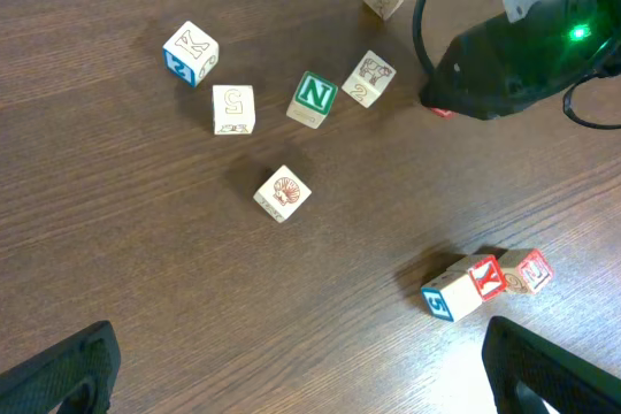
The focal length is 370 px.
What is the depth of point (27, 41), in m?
0.283
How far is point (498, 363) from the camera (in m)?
0.088
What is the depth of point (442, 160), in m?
0.356
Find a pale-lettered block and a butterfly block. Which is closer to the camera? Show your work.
Pale-lettered block: at (283, 193), depth ~ 28.1 cm
Butterfly block: at (477, 265), depth ~ 31.1 cm
Compare the depths: 28.1 < 31.1
Answer: pale-lettered block
